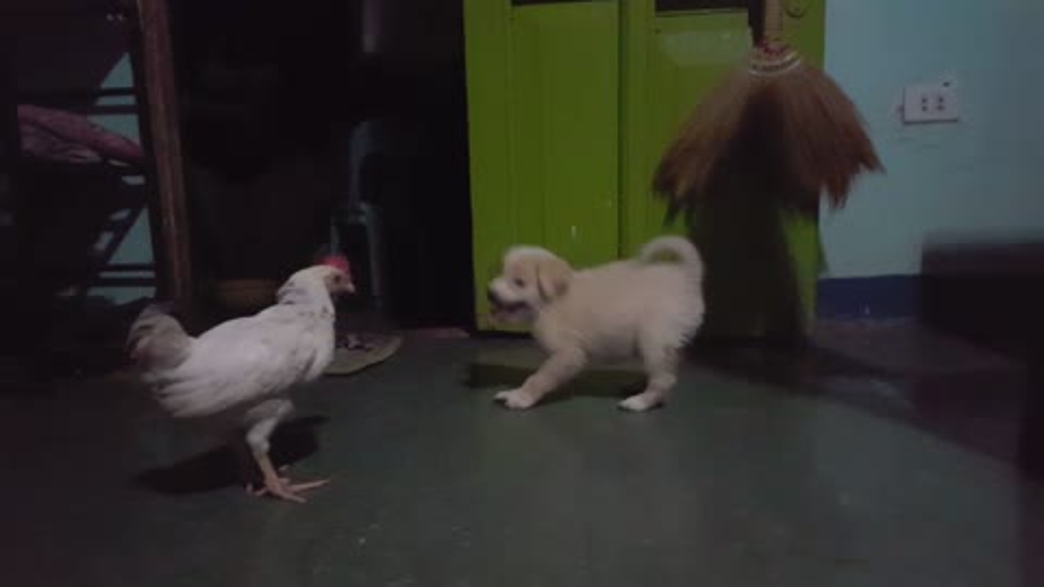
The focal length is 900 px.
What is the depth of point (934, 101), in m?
2.154
